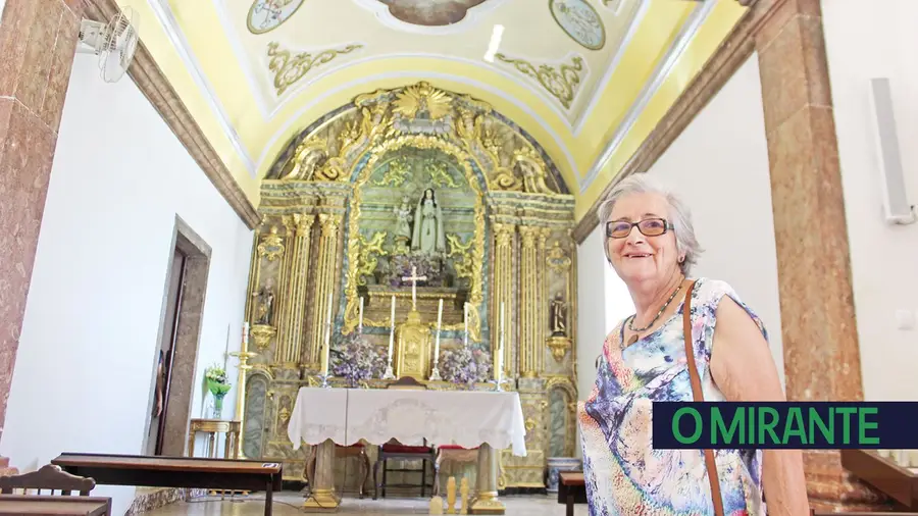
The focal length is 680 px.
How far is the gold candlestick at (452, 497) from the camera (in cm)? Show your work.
Opposite edges: (451, 476), (451, 513)
Actual size ≈ 32.6 cm
Apparent size = 513 - 476 = 37 px
Depth = focal length × actual size / apparent size = 680 × 32.6 / 37 = 599.1 cm
